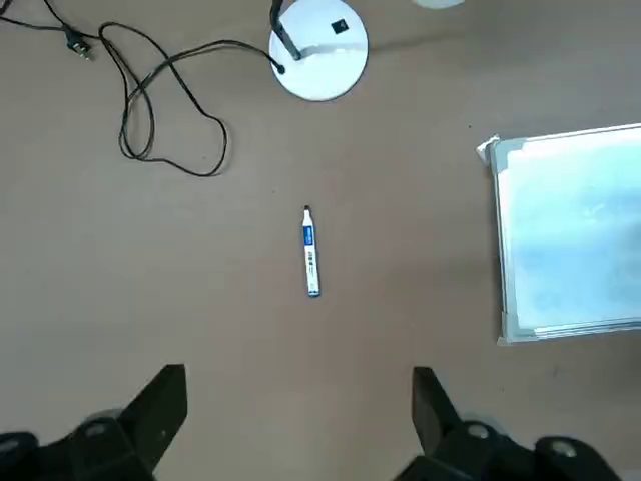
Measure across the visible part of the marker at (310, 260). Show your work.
Actual size ~ 13.5 cm
Edges: (306, 205), (314, 295)
Apparent size = sqrt((314 - 306)**2 + (295 - 205)**2) = 90 px
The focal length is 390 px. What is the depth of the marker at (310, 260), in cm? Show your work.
Distance from the camera = focal length * actual size / apparent size = 390 * 13.5 / 90 = 58.5 cm
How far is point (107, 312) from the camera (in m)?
0.62
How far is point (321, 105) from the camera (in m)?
0.56
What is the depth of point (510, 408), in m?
0.60
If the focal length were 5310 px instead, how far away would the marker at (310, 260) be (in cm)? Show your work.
Distance from the camera = focal length * actual size / apparent size = 5310 * 13.5 / 90 = 796.5 cm
